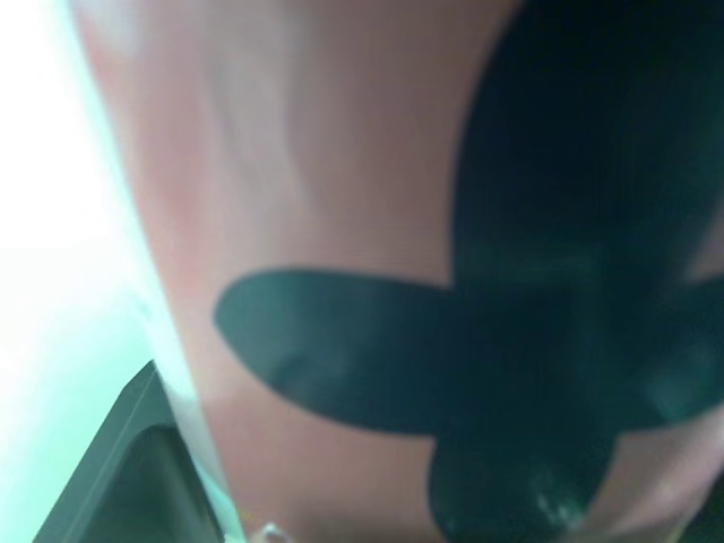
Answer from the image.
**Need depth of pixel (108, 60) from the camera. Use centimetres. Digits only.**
6.6

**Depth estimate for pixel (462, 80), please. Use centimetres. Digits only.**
5.2

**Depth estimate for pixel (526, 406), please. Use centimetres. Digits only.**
6.6

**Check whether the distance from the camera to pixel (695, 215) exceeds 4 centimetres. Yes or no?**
yes

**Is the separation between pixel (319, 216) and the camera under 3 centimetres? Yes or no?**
no

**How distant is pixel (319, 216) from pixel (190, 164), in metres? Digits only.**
0.021

